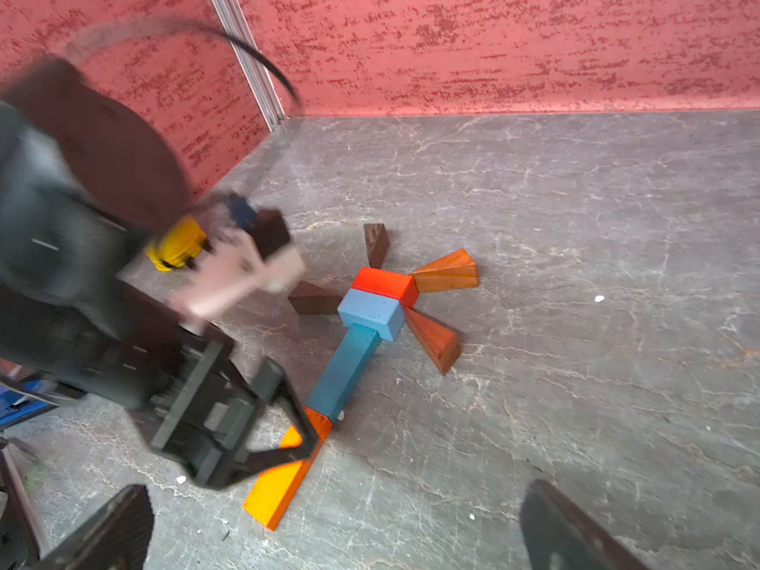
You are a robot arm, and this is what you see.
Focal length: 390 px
Please find the distance between the cube at <380, 301> and the gripper's fingertips.
Answer: 287 millimetres
